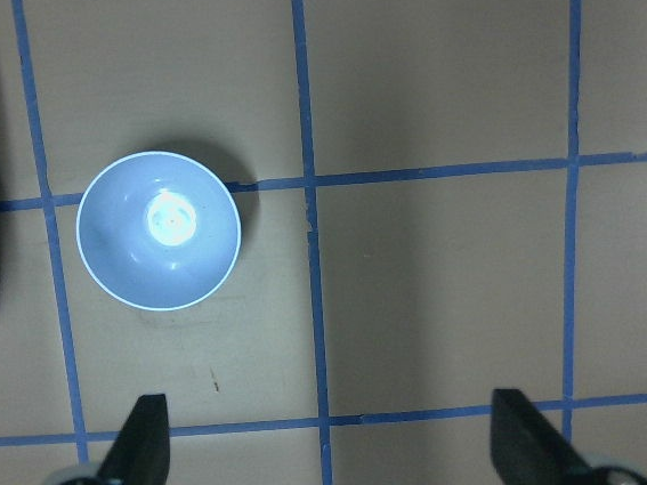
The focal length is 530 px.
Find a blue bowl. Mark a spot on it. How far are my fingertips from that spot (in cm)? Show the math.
Where the fingertips would meet: at (325, 403), depth ~ 16.0 cm
Blue bowl: at (159, 227), depth ~ 49.9 cm
Ahead = object depth - fingertip depth = 49.9 - 16.0 = 33.9 cm
Right of the fingertips ~ -13.1 cm
Down from the fingertips ~ -4.4 cm
Straight-line distance = sqrt(ahead**2 + right**2 + down**2) = sqrt(33.9**2 + (-13.1)**2 + (-4.4)**2) = 36.6 cm
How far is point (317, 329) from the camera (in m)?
0.514
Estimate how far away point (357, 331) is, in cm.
51.3
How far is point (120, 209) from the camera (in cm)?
47.9
